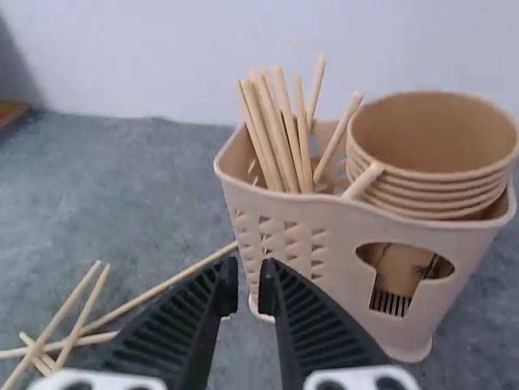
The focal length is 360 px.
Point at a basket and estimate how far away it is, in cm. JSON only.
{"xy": [324, 236], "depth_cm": 20.4}
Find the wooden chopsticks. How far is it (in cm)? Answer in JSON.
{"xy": [272, 138], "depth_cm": 24.0}
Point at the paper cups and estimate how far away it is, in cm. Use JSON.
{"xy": [434, 138], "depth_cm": 20.7}
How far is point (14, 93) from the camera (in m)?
0.607
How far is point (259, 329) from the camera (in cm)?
29.7
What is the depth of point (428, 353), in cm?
27.3
